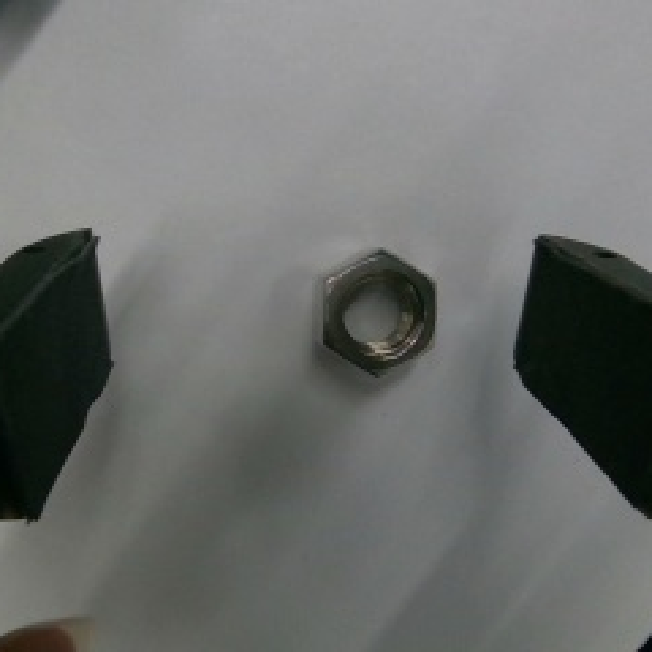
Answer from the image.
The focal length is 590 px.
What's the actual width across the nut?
2.0 centimeters

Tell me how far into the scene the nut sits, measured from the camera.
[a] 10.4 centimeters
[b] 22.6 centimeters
a

